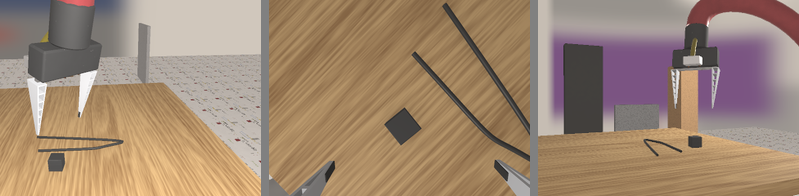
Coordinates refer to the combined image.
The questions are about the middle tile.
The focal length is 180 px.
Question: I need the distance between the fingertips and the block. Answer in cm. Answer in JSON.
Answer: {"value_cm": 8.3}

